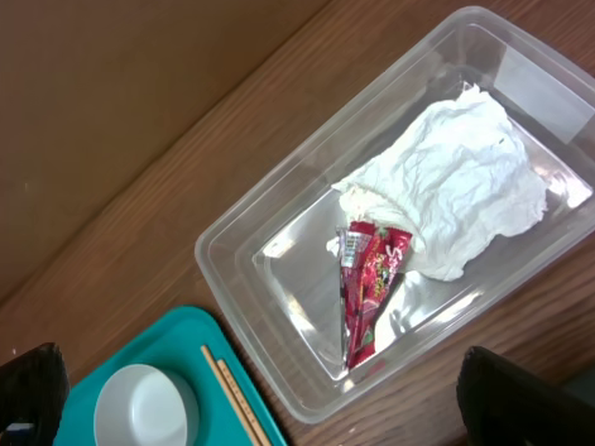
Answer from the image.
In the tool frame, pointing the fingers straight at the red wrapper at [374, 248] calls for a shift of 100 millimetres to the right and 105 millimetres down.
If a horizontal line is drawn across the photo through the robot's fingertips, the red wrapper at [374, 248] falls above it.
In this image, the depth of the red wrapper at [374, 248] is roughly 364 millimetres.
